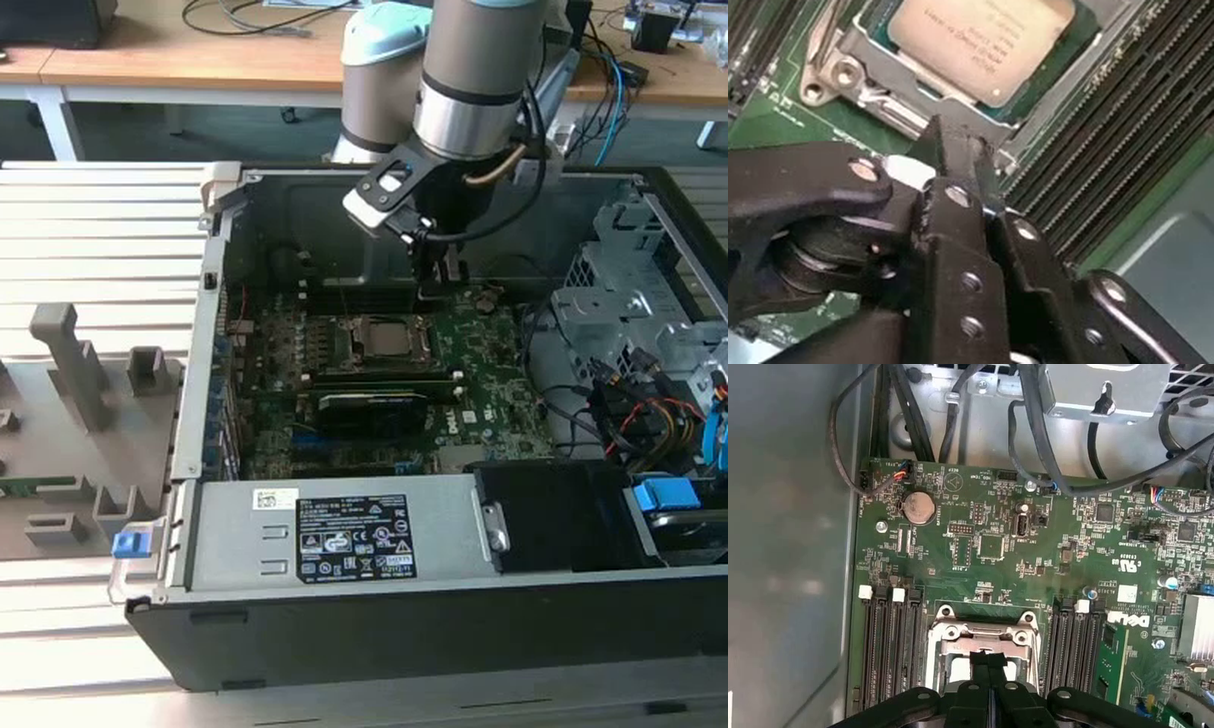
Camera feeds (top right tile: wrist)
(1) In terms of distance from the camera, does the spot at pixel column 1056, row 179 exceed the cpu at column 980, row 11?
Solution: Yes
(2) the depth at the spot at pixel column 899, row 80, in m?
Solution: Roughly 0.189 meters
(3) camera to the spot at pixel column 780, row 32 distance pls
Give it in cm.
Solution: Roughly 18.3 centimeters
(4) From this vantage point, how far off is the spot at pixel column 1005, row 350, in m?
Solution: Roughly 0.082 meters
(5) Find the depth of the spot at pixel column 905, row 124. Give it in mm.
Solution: Roughly 196 millimeters
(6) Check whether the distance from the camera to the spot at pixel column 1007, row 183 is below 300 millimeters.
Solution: Yes
